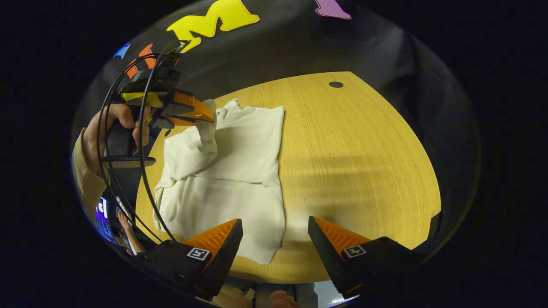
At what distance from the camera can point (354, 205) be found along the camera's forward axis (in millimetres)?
194

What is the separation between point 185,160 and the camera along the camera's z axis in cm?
32.4

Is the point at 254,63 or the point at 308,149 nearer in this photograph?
the point at 308,149

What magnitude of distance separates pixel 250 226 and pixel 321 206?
13.2 cm

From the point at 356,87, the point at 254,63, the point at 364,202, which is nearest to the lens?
the point at 364,202

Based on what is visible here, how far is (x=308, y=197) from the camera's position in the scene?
22.7 cm

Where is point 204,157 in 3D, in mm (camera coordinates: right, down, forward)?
(-180, -1, 317)

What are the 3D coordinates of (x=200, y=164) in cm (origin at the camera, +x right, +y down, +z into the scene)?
(-18.8, 2.0, 31.0)

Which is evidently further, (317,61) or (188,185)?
(317,61)

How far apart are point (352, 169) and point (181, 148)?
0.45 metres

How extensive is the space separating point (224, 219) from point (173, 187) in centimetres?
21.6

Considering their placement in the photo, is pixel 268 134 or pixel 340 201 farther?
pixel 268 134

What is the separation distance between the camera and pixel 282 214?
217 mm

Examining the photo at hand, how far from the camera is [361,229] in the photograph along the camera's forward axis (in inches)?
6.51

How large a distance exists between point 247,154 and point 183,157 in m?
0.20

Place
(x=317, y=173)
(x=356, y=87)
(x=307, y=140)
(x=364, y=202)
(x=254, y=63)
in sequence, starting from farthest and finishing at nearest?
(x=254, y=63) → (x=356, y=87) → (x=307, y=140) → (x=317, y=173) → (x=364, y=202)

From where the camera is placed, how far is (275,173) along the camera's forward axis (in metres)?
0.26

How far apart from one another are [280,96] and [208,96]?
0.40 m

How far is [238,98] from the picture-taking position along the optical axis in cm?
51.6

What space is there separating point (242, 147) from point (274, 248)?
0.26 meters

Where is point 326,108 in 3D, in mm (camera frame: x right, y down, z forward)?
(145, -157, 342)

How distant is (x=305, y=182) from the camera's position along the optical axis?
0.805 feet

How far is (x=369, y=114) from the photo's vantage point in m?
0.29
